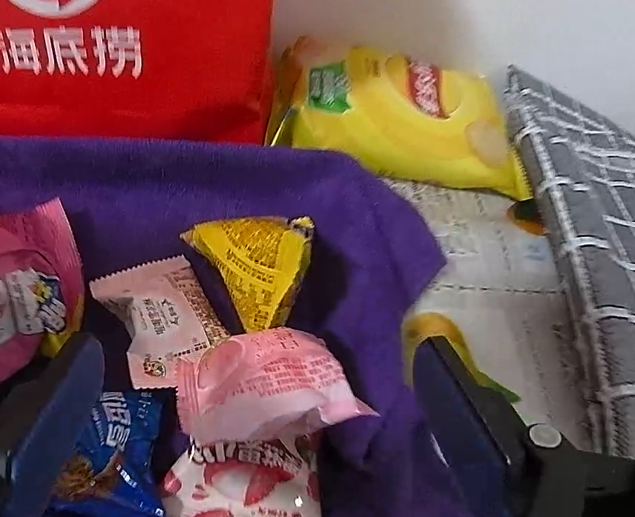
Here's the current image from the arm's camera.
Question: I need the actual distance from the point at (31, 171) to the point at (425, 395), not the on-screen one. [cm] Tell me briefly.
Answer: distance from the point at (31, 171) to the point at (425, 395) is roughly 25.2 centimeters

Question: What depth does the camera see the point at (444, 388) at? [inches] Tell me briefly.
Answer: The point at (444, 388) sits 3.7 inches from the camera.

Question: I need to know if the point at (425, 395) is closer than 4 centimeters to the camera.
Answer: no

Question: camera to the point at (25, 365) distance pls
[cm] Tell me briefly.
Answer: Along the camera's viewing axis, the point at (25, 365) is 16.3 centimeters out.

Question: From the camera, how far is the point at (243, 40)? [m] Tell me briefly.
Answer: The point at (243, 40) lies at roughly 0.201 meters from the camera.

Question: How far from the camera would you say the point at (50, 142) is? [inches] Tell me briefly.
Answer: The point at (50, 142) is at a depth of 9.0 inches.

